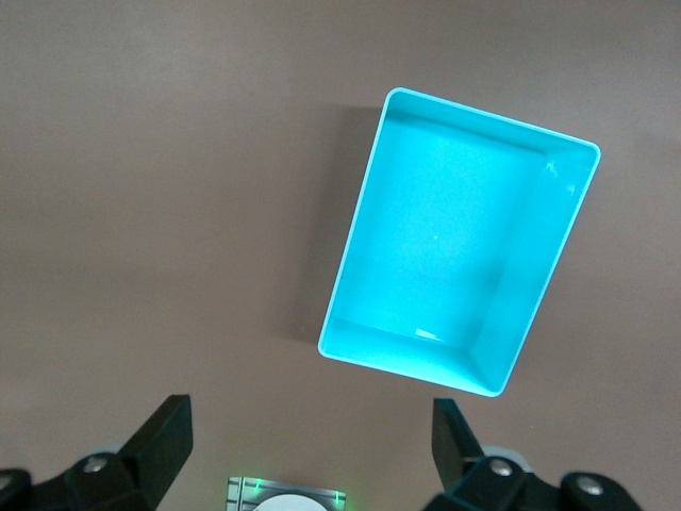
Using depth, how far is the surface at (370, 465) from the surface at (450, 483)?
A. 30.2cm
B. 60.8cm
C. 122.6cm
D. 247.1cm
B. 60.8cm
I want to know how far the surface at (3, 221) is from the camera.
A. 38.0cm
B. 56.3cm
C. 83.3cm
B. 56.3cm
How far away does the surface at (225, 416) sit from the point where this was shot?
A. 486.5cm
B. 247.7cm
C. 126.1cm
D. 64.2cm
D. 64.2cm
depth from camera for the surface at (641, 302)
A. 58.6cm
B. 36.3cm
A. 58.6cm
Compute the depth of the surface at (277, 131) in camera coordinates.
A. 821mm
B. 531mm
B. 531mm
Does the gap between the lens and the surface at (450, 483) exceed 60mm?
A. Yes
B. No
A. Yes
